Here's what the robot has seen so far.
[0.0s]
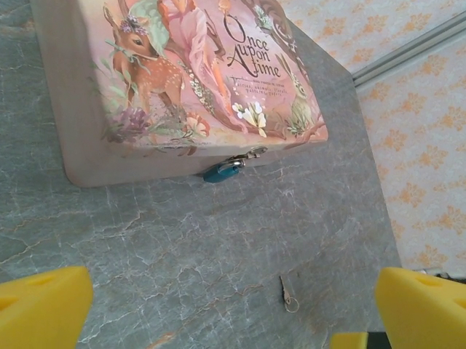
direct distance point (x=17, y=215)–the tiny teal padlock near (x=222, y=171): 0.148m.
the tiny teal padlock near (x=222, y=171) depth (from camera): 0.250m.
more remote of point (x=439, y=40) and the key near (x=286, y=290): Point (x=439, y=40).
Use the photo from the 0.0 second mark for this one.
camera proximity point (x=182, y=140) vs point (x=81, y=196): Point (x=182, y=140).
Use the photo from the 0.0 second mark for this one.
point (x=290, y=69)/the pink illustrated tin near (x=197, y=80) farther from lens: Point (x=290, y=69).
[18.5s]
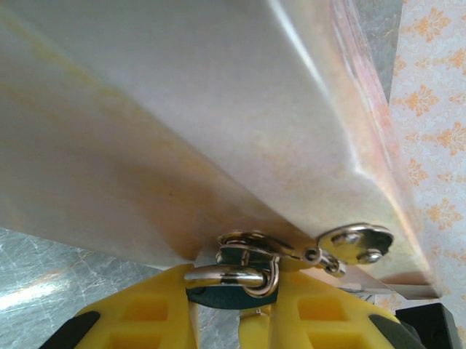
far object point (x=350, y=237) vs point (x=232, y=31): Point (x=350, y=237).
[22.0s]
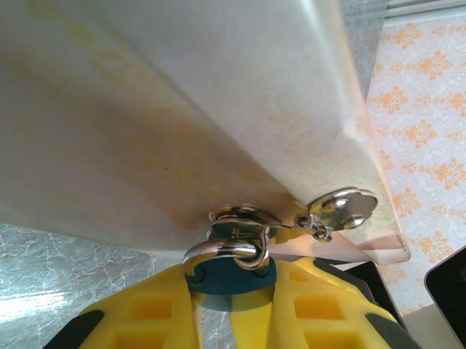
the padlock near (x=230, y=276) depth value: 0.073m.
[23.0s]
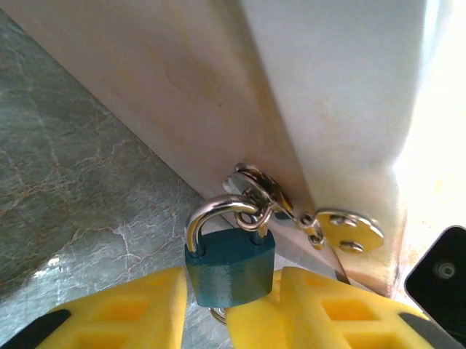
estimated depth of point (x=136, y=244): 0.116m.
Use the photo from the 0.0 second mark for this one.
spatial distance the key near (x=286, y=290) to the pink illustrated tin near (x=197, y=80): 0.246m.
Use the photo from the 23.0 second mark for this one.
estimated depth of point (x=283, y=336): 0.090m.
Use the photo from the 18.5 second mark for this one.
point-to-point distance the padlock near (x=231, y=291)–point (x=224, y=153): 0.046m.
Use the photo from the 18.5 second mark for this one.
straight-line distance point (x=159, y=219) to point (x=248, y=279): 0.028m.
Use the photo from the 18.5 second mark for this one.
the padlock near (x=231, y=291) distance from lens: 0.078m.
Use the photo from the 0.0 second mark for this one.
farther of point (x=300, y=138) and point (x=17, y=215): Point (x=300, y=138).
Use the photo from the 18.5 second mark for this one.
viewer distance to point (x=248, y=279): 0.069m.
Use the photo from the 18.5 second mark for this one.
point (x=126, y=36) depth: 0.035m.
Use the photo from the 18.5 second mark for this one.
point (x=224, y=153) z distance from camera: 0.049m.
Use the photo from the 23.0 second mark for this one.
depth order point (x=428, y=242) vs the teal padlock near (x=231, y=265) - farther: Point (x=428, y=242).
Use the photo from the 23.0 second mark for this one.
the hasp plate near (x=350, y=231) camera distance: 0.068m.
